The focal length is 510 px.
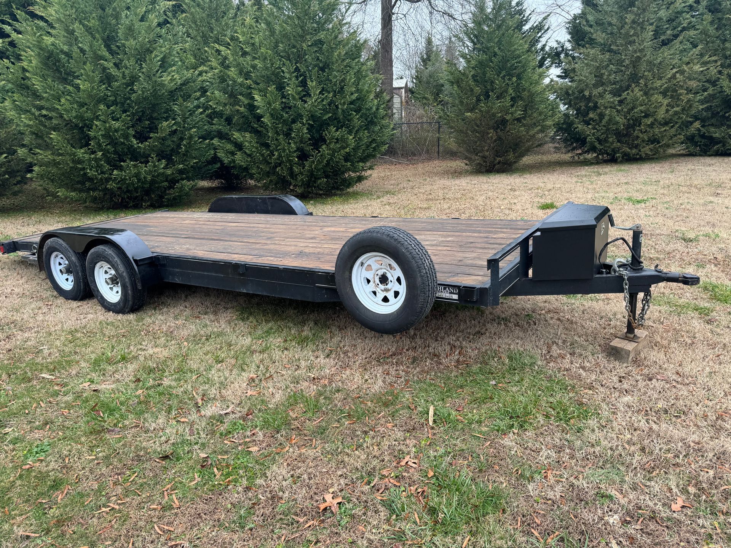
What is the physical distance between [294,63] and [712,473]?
1132 centimetres

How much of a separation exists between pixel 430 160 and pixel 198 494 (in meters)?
20.7

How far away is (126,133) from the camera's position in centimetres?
1014

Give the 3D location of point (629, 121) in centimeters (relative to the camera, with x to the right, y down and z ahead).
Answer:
(829, -480, 1603)

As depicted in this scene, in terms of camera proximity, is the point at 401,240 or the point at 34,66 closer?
the point at 401,240

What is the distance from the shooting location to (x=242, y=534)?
2.15 metres

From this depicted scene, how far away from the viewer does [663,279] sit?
10.00ft

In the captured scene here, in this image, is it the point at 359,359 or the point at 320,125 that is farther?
the point at 320,125

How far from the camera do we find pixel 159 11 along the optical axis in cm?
1236

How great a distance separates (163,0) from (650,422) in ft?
51.8

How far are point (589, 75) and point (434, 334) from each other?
50.3 ft

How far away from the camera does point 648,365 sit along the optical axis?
10.7 ft

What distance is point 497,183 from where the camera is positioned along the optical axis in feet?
45.0

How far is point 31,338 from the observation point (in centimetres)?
425

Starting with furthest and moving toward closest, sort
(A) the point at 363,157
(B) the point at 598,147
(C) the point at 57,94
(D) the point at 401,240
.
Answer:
(B) the point at 598,147 > (A) the point at 363,157 > (C) the point at 57,94 > (D) the point at 401,240

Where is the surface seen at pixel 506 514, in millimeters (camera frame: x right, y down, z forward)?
(597, 1019, 2158)

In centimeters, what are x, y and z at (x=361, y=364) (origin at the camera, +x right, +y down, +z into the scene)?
(-3, 63, 353)

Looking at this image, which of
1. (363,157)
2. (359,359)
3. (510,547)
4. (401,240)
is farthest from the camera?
(363,157)

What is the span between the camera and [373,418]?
2891mm

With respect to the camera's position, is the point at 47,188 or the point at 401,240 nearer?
the point at 401,240

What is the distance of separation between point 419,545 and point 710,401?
75.8 inches

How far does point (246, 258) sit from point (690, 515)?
3.16 meters

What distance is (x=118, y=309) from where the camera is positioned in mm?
4633
